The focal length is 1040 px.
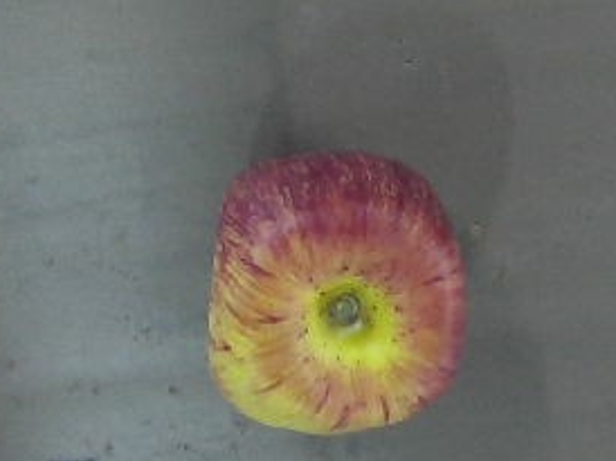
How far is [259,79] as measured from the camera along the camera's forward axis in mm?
289

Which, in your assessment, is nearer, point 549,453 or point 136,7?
point 136,7

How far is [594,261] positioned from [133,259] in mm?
131

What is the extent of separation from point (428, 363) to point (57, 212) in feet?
0.389

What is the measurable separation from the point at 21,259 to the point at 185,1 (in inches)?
3.44

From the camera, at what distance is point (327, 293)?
0.784ft

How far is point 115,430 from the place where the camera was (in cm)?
31.2

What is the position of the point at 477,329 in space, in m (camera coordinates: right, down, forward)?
(0.049, 0.028, 0.304)

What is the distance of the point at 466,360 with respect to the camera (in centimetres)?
30.6

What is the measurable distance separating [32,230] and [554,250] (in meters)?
0.148

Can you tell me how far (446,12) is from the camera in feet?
0.932

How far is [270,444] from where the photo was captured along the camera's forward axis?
312 millimetres

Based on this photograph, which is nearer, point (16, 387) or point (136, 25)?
point (136, 25)

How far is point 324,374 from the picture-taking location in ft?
0.786

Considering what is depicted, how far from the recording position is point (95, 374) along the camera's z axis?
12.14 inches

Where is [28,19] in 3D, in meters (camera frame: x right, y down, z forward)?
(-0.078, -0.058, 0.286)

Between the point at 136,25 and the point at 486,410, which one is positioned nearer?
the point at 136,25

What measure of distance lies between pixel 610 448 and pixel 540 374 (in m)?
0.031

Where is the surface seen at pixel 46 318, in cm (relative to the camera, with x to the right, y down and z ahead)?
(-7.5, 2.5, 30.5)

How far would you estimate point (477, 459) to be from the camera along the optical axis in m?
0.312

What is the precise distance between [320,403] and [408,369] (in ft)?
0.070
